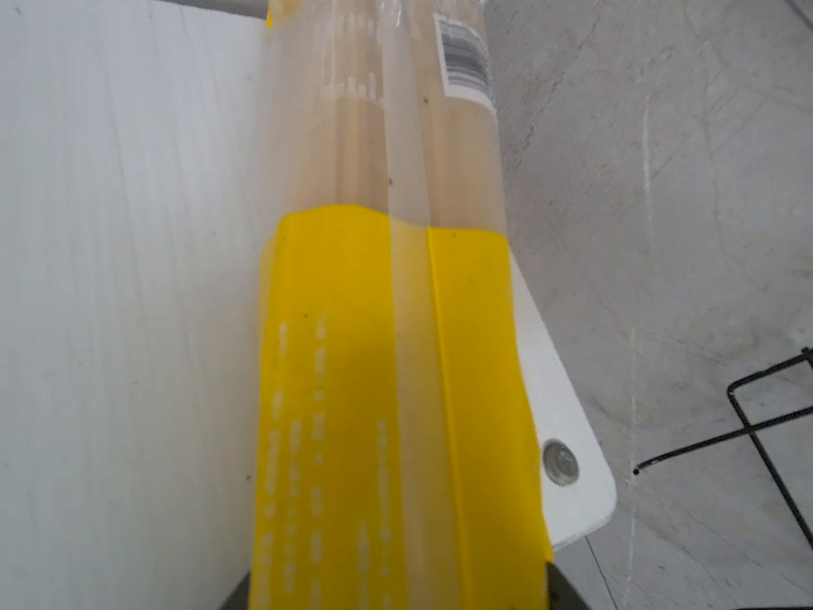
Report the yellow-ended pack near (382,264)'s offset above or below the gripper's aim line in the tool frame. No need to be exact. Move the gripper 0.05 meters up.
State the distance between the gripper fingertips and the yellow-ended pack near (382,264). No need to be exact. Something like 0.06 meters.
